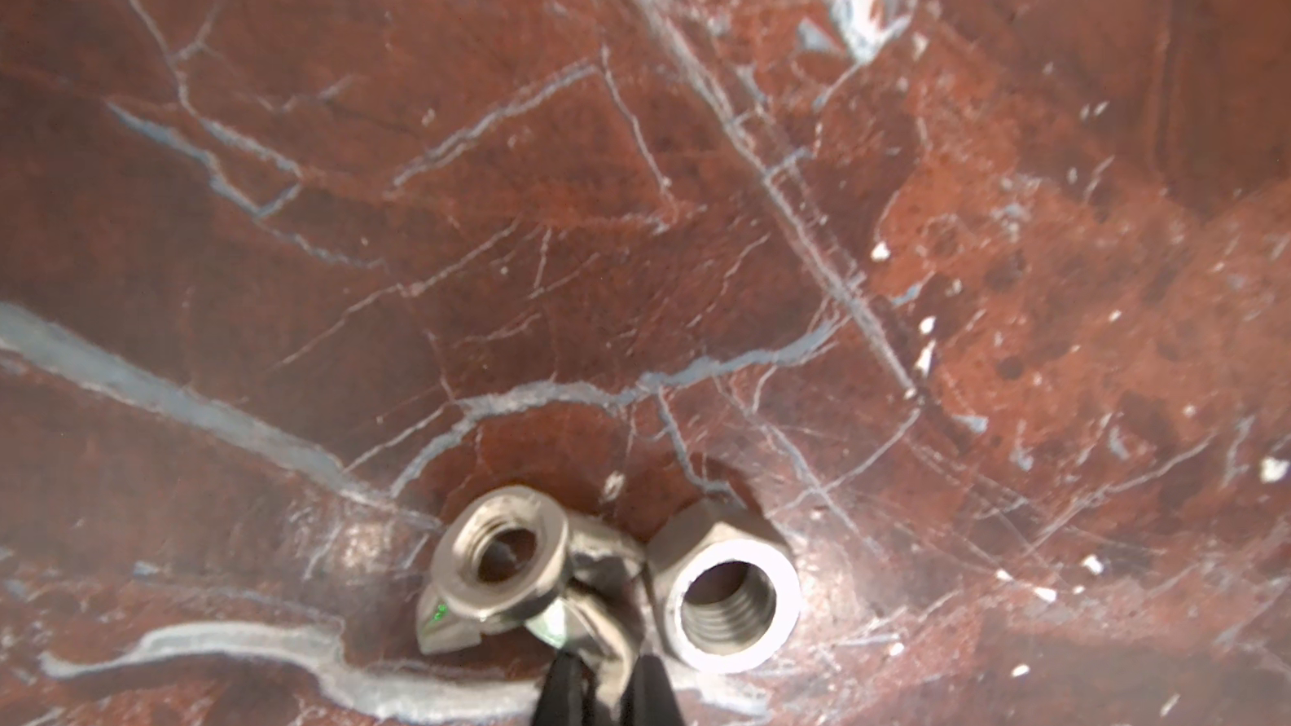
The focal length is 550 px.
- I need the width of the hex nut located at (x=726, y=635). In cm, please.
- 2.5cm
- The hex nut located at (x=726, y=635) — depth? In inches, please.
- 3.8in
